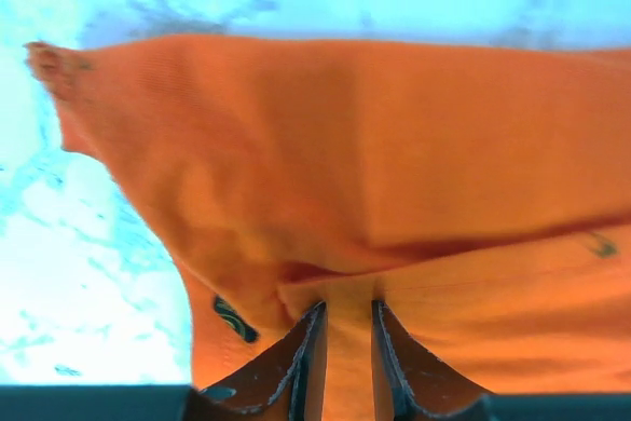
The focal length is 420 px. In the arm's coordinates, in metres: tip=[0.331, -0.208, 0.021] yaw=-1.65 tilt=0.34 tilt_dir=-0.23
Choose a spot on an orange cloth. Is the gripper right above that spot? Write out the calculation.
Orange cloth: pixel (499, 191)
Where the gripper would land: (346, 313)
Offset right in the image ≈ 0.047 m
Offset up in the image ≈ 0.045 m
Image right, in the arm's axes = (cos(yaw), sin(yaw)) = (cos(-1.65), sin(-1.65)) = (-0.079, -0.997)
Image up, in the arm's axes = (-sin(yaw), cos(yaw)) = (0.997, -0.079)
Move = offset right × image right + offset up × image up = 0.047 × (-0.079, -0.997) + 0.045 × (0.997, -0.079) = (0.041, -0.050) m
Target = tip + move = (0.331, -0.208) + (0.041, -0.050) = (0.372, -0.258) m
Length of the move = √(0.041² + (-0.050)²) = 0.065 m
Lined up (within 0.02 m)? 0.065 ≥ 0.02, so no
